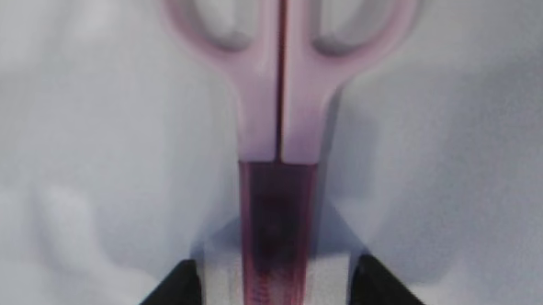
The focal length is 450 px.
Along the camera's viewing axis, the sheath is 11.2 centimeters out.
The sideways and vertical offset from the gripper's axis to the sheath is 0.1 centimeters to the right and 1.0 centimeters up.
